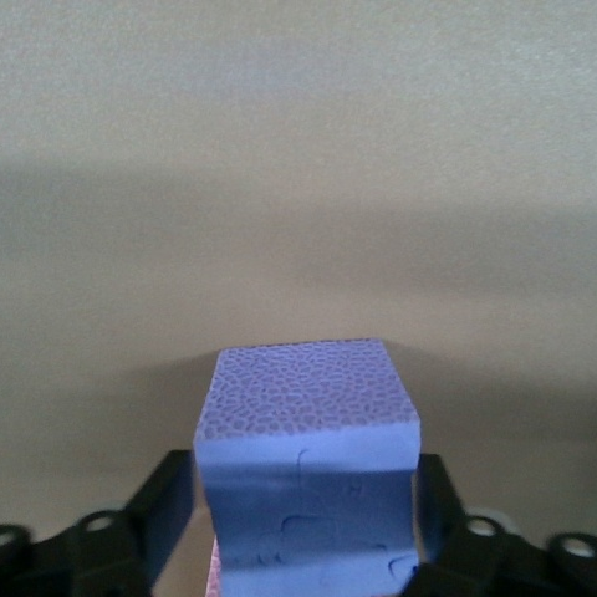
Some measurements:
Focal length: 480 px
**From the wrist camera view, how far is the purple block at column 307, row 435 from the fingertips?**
0.052 metres.

